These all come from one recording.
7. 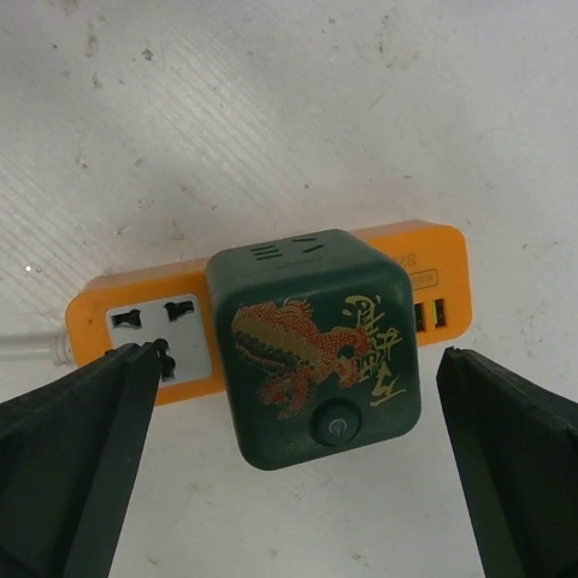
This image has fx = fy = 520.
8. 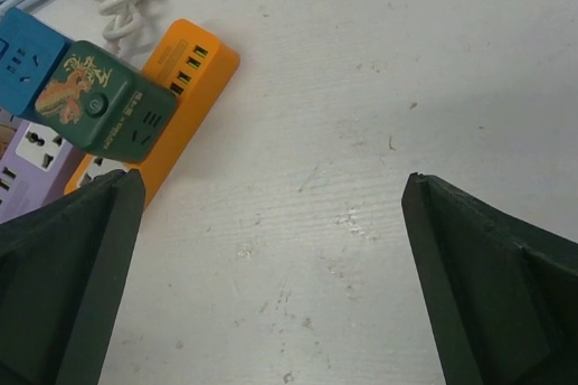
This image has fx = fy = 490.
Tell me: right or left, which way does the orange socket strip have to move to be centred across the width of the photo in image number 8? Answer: Right
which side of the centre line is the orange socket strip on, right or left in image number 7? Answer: Right
